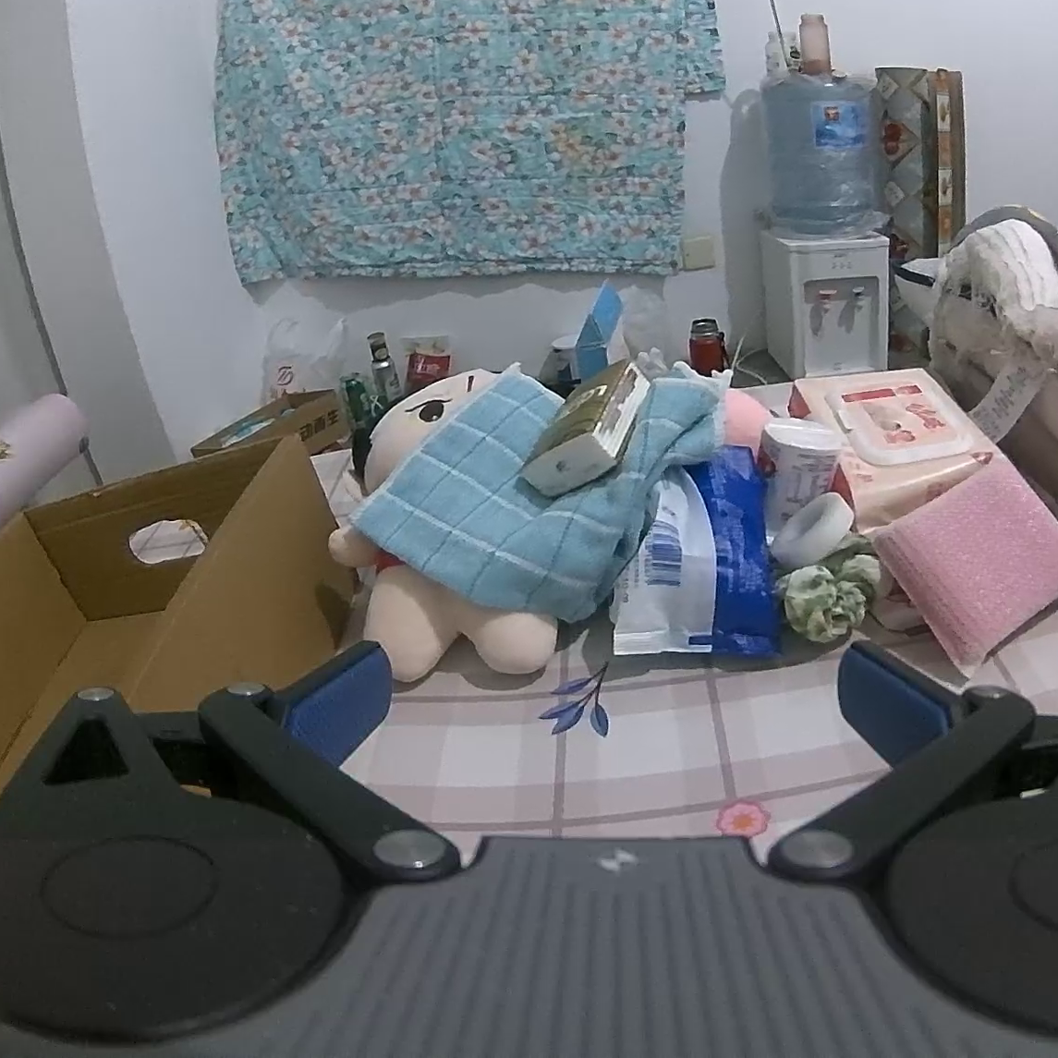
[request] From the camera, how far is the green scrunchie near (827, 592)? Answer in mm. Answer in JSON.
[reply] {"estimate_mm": 325}
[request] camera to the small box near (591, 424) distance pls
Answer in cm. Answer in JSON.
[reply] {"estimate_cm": 34.4}
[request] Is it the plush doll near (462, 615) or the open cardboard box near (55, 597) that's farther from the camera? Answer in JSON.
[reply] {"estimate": "open cardboard box"}
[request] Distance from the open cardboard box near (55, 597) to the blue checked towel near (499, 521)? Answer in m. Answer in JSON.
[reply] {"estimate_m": 0.422}
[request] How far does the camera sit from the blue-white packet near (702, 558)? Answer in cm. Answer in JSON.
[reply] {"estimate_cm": 33.2}
